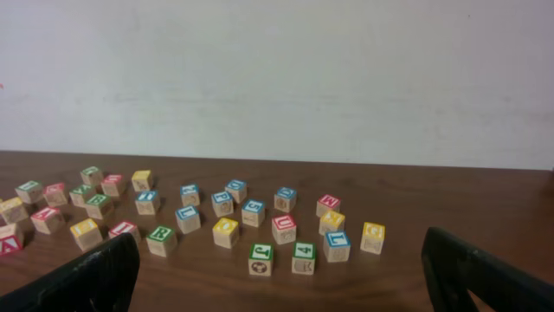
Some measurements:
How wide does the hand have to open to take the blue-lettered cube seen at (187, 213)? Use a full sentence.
The estimated width of the blue-lettered cube seen at (187, 213) is 3.6 centimetres.
